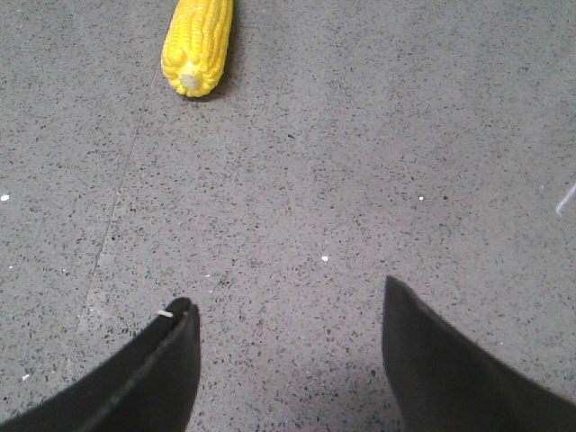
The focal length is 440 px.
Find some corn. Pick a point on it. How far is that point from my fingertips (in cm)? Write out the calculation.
Where the fingertips would meet: at (296, 327), depth ~ 11.7 cm
Corn: at (194, 49), depth ~ 34.5 cm
Forward = object depth - fingertip depth = 34.5 - 11.7 = 22.8 cm
Right of the fingertips ~ -7.3 cm
Down from the fingertips ~ -15.3 cm
Straight-line distance = sqrt(forward**2 + right**2 + down**2) = sqrt(22.8**2 + (-7.3)**2 + (-15.3)**2) = 28.4 cm
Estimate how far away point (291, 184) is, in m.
0.326
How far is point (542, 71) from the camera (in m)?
0.401
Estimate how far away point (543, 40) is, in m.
0.427
